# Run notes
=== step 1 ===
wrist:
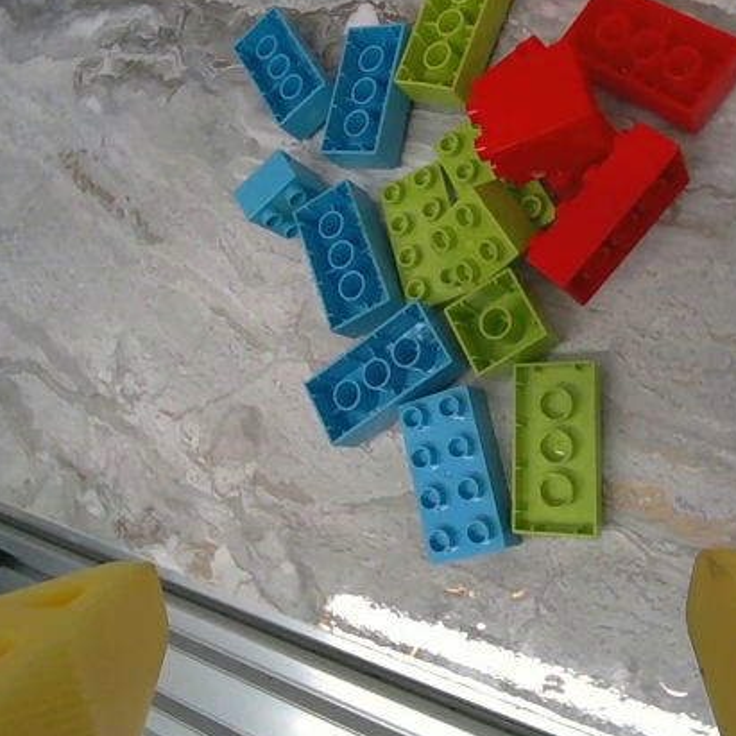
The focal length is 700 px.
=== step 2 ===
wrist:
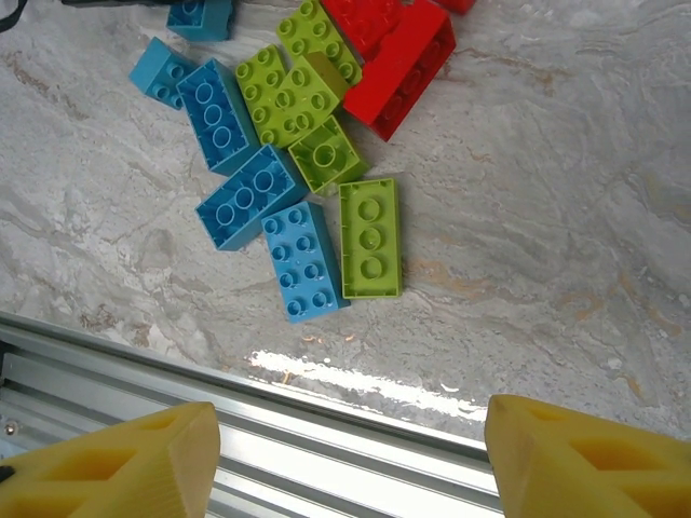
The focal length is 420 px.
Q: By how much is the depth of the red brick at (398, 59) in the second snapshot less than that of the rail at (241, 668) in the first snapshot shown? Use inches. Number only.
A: 4.5
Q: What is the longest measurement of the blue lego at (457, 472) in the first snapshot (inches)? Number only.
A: 2.4
